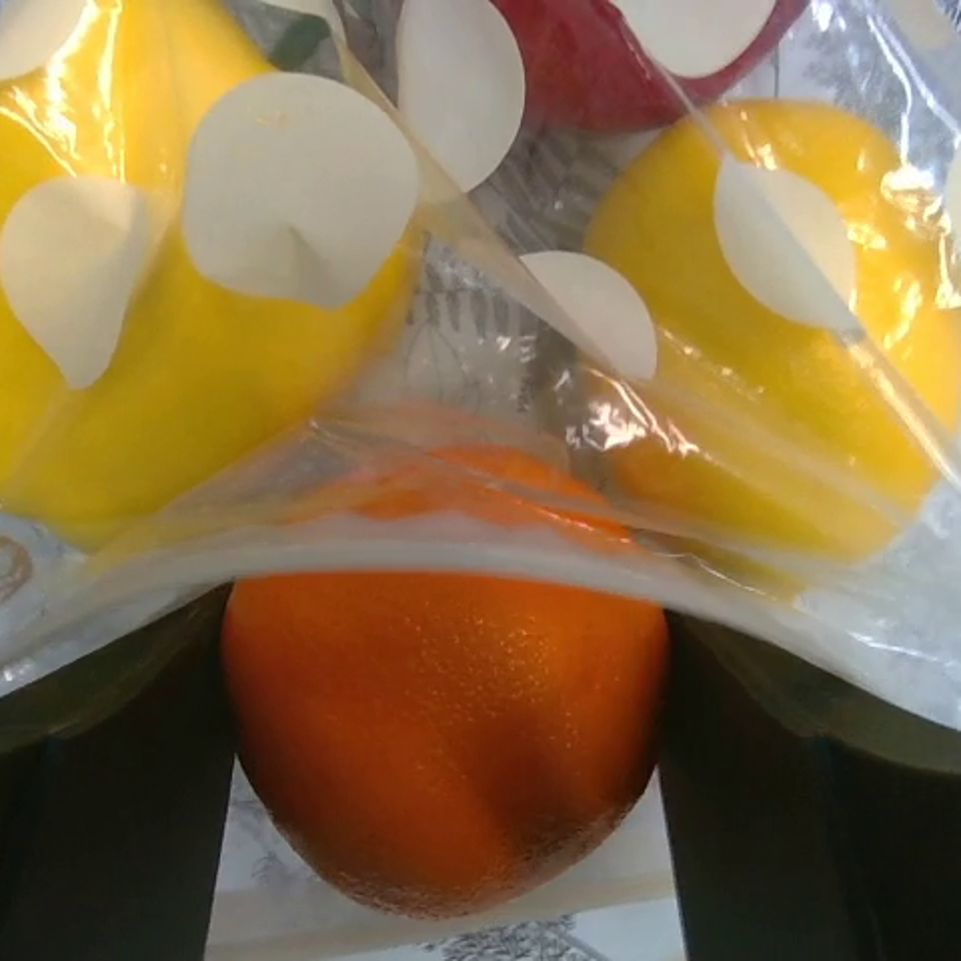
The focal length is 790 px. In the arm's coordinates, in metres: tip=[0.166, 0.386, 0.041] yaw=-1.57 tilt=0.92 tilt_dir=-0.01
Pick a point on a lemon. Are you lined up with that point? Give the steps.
Lemon: at (103, 109)
Spot straight below the gripper: (453, 590)
Gap right in the image ≈ -0.046 m
Gap up in the image ≈ 0.066 m
Image right, in the arm's axes = (cos(yaw), sin(yaw)) = (cos(-1.57), sin(-1.57)) = (0.001, -1.000)
Image up, in the arm's axes = (-sin(yaw), cos(yaw)) = (1.000, 0.001)
Move = gap right × image right + gap up × image up = -0.046 × (0.001, -1.000) + 0.066 × (1.000, 0.001) = (0.066, 0.046) m
Target = tip + move = (0.166, 0.386) + (0.066, 0.046) = (0.232, 0.432) m
Length of the move = √(0.066² + 0.046²) = 0.080 m
Lined up (within 0.02 m)? 0.080 ≥ 0.02, so no
